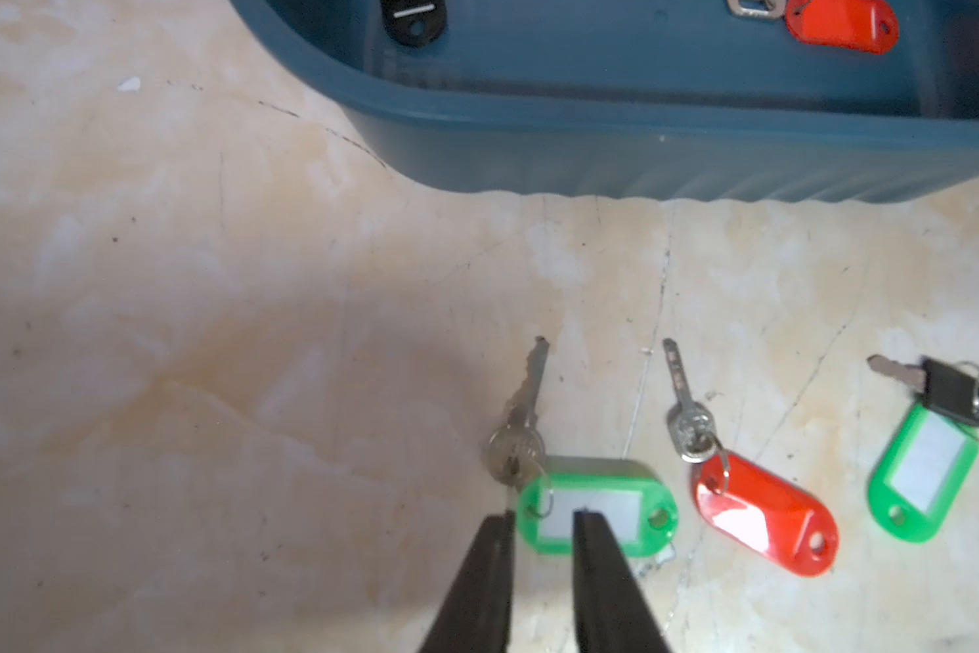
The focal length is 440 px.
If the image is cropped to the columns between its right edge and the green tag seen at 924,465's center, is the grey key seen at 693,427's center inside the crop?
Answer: No.
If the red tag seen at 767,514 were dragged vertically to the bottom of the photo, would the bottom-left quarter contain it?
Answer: No.
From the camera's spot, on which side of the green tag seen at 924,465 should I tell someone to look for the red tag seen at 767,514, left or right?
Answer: Left.
